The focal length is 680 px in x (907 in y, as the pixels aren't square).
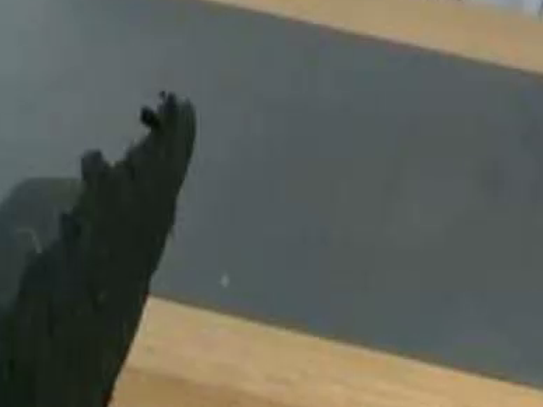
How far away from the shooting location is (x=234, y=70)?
551mm

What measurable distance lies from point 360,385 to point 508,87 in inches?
14.08

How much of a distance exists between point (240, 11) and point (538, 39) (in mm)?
323

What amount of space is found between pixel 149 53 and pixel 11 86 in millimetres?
107

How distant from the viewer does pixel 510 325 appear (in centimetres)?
31.7

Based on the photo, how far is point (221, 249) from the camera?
359 mm

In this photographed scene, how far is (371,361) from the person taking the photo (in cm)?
29.8

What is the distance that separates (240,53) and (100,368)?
490mm

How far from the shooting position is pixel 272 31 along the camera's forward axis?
0.638 metres

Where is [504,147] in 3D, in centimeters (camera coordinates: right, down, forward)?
(17.0, -3.0, 47.7)

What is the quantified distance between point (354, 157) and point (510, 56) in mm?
289

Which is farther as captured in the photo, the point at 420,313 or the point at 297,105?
the point at 297,105

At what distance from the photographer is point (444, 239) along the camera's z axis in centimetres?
37.4

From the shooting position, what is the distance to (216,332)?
0.312 metres

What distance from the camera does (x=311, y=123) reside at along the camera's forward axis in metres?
0.482

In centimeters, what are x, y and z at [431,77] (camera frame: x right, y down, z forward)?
(13.8, -8.2, 57.3)

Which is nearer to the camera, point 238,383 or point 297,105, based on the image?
point 238,383

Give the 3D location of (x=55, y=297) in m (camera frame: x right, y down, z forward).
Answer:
(-0.027, 0.009, 0.095)

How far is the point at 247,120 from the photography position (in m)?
0.480

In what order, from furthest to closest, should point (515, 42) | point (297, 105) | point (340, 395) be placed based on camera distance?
point (515, 42) → point (297, 105) → point (340, 395)

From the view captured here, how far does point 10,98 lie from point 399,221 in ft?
0.867

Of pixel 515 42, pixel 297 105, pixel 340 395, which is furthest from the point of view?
pixel 515 42

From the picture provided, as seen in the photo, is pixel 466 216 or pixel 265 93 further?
pixel 265 93
